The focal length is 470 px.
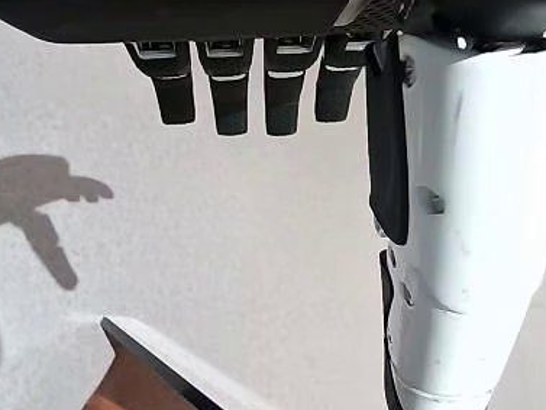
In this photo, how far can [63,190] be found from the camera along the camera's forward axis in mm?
563

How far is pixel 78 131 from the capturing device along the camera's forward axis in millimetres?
587

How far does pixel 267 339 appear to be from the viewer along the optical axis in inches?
28.95

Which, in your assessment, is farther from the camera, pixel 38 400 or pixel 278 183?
pixel 278 183

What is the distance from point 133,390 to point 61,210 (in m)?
0.233

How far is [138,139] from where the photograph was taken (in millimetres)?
643

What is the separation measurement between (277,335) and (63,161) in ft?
1.344

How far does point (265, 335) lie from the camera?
73.6 cm

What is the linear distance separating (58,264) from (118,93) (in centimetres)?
24.2

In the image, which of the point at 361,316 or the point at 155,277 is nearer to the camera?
the point at 155,277

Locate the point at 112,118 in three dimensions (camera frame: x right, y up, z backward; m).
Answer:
(-0.219, 0.119, -0.622)

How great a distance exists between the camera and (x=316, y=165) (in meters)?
0.880

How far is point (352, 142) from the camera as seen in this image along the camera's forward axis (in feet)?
3.159

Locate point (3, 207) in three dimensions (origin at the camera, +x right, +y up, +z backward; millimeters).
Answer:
(-301, -3, -516)

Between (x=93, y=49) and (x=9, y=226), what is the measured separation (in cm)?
26.2

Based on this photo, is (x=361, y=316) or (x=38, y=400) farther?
(x=361, y=316)

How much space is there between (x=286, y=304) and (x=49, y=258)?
37.4 centimetres

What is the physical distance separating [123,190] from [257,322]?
0.284 m

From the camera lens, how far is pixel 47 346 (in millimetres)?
527

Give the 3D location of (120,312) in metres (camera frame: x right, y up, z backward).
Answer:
(-0.189, -0.131, -0.590)

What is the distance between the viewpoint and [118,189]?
61.1 centimetres
